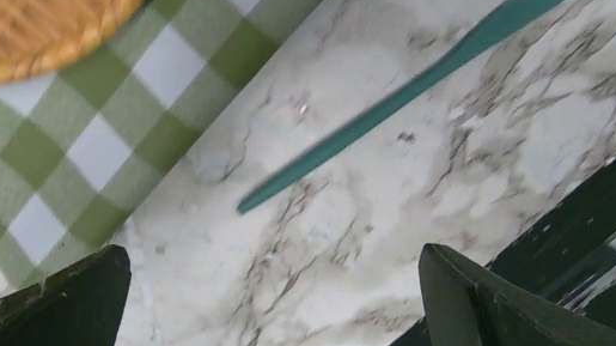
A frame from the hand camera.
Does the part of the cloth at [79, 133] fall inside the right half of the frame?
no
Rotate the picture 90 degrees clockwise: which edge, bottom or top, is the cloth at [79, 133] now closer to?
top
